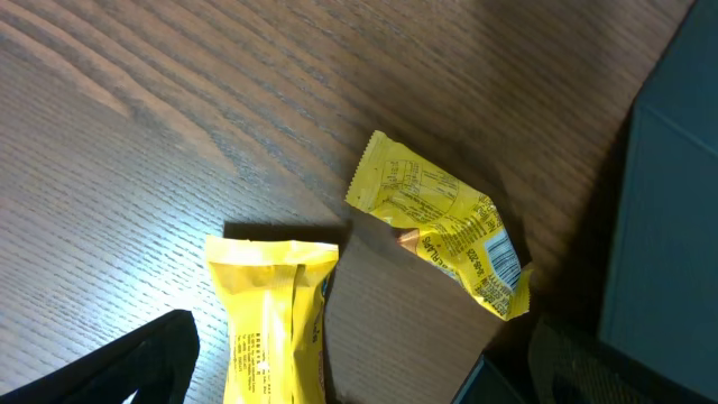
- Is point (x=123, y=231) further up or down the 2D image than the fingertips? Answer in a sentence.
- In the 2D image, point (x=123, y=231) appears further up.
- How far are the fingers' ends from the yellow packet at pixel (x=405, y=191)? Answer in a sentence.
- The distance separating the yellow packet at pixel (x=405, y=191) from the fingertips is 7.8 cm.
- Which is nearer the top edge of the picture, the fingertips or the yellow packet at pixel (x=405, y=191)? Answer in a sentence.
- The yellow packet at pixel (x=405, y=191) is closer to the top edge than the fingertips.
